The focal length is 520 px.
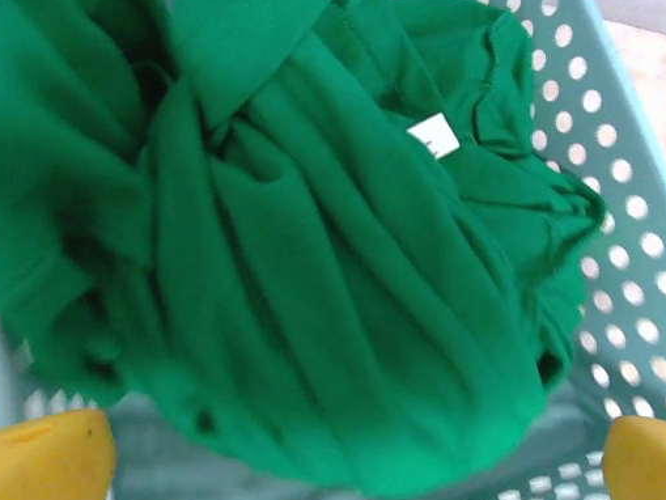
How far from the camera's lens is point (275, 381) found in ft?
0.429

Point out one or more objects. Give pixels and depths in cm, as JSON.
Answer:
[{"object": "inside-out t-shirt", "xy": [339, 262], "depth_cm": 13.5}]

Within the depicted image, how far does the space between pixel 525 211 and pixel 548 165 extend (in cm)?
5.4

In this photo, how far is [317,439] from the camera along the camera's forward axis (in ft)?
0.439

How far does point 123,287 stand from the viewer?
0.459 feet

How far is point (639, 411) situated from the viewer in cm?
19.9

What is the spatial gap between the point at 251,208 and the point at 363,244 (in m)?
0.030

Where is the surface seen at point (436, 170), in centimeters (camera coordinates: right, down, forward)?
(3.2, -2.5, 16.0)

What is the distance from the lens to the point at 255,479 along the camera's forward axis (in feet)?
0.636

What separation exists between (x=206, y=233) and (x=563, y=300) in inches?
4.84

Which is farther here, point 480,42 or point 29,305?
point 480,42

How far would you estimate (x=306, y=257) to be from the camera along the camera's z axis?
0.131 m

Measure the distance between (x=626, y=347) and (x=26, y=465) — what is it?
20.4cm

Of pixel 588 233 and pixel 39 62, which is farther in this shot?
pixel 588 233

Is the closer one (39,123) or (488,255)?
(39,123)

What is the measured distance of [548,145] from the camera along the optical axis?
21.8 cm

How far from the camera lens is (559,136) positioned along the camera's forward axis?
0.211 m

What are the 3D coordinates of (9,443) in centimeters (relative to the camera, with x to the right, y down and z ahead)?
(-4.9, 2.9, 8.0)
